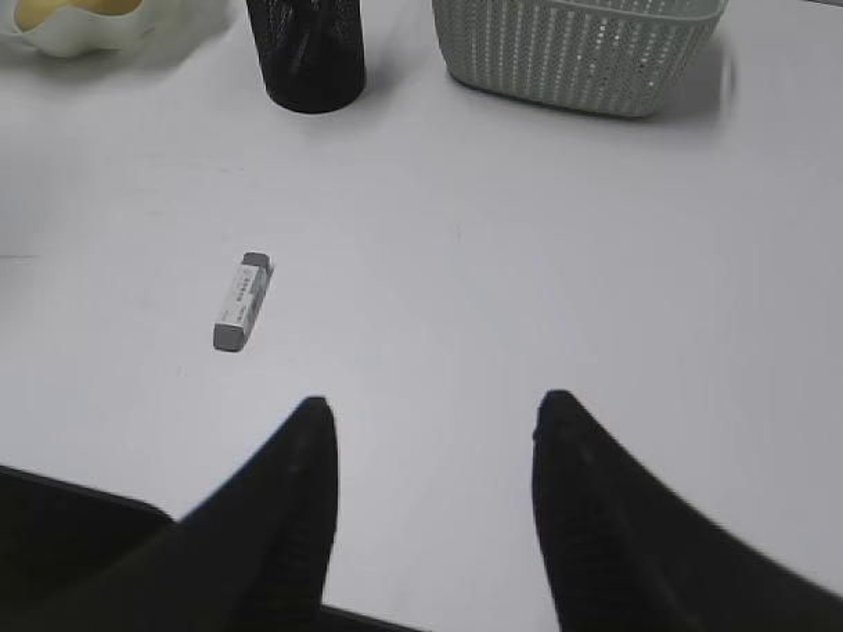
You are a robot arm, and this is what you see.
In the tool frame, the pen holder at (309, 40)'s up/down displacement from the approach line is two inches up.
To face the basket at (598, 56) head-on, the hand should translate four inches to the right and one inch up.
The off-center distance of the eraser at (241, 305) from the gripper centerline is four inches to the left.
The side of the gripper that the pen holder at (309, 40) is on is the left.
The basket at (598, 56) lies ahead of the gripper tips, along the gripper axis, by fifteen inches.
